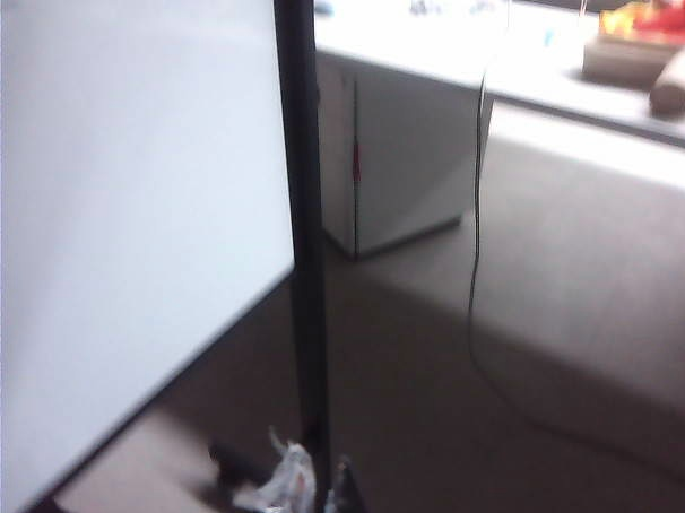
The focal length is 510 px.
Question: If you want to line up with the whiteboard at (147, 226), is it a left or a right move?
Answer: left

